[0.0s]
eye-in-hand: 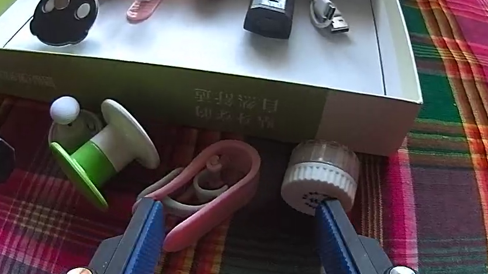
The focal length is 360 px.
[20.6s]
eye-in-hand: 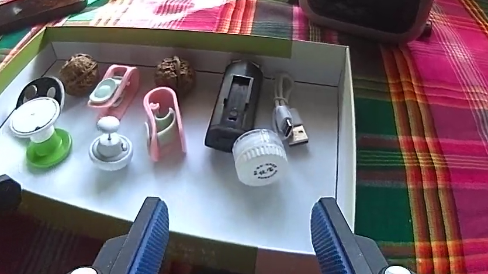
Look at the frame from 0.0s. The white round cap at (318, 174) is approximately 26 mm in width.
